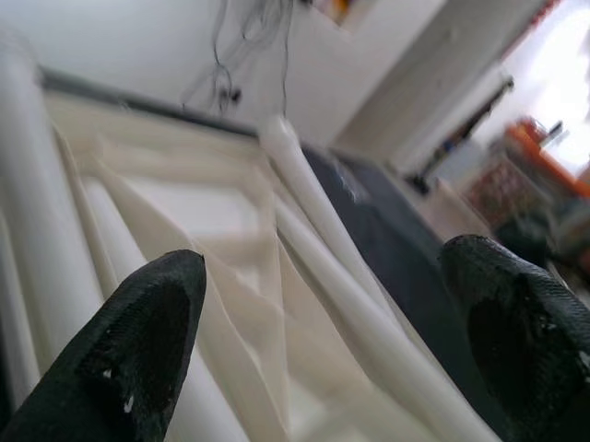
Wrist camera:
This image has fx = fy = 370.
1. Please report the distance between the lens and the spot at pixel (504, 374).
7.4 cm
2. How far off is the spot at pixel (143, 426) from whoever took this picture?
6.9 cm
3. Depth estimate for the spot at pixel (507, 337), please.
7.2 cm
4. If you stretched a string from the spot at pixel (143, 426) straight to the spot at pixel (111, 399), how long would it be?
1.3 cm
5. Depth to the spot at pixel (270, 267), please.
31.2 cm
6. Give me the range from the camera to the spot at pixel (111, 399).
6.0 cm
